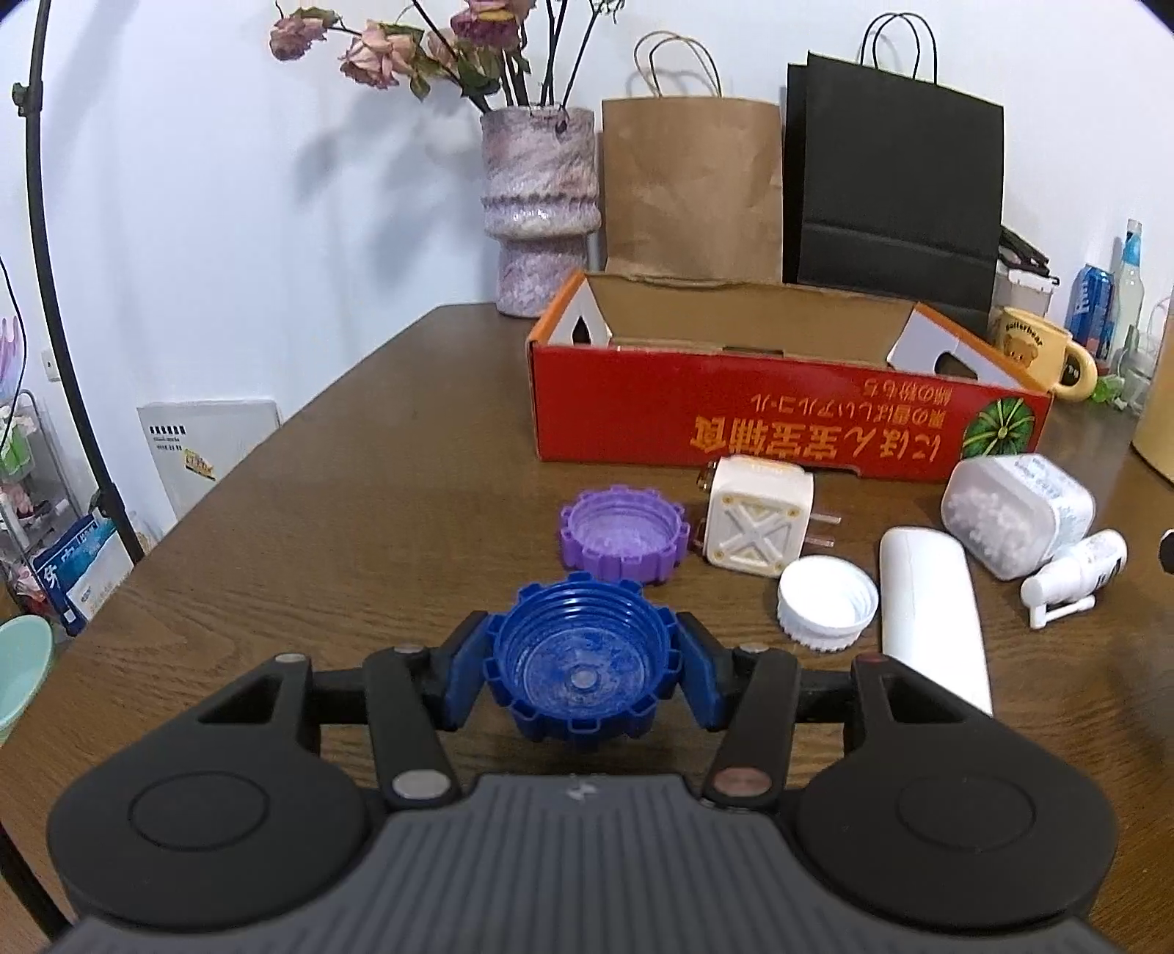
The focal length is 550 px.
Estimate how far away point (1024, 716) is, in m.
0.15
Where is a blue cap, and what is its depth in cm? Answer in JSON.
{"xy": [580, 660], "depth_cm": 14.4}
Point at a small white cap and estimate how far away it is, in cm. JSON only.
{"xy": [829, 597], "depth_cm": 19.3}
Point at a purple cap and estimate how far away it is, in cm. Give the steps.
Pixel: (617, 531)
Endpoints: (559, 530), (688, 536)
Size in pixels = sqrt((688 - 559)^2 + (536 - 530)^2) = 129 px
Physical size: about 5.3 cm
Distance from the camera = focal length * physical size / size in pixels = 550 * 5.3 / 129 = 22.6 cm
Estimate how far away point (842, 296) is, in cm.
44.3
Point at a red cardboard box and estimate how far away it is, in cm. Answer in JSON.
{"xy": [642, 372], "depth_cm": 27.7}
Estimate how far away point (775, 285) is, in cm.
45.0
